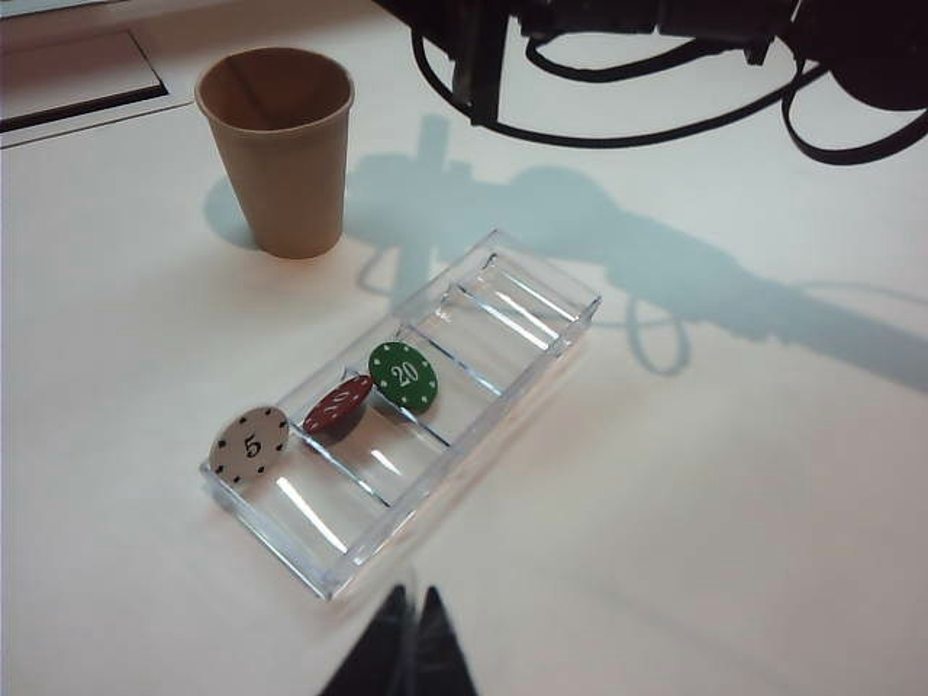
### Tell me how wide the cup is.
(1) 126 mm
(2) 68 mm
2

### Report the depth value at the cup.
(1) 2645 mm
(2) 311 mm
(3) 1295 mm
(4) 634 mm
2

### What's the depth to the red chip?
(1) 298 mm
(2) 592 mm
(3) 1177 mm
1

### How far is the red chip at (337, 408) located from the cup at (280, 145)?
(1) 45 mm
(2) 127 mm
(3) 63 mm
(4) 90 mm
2

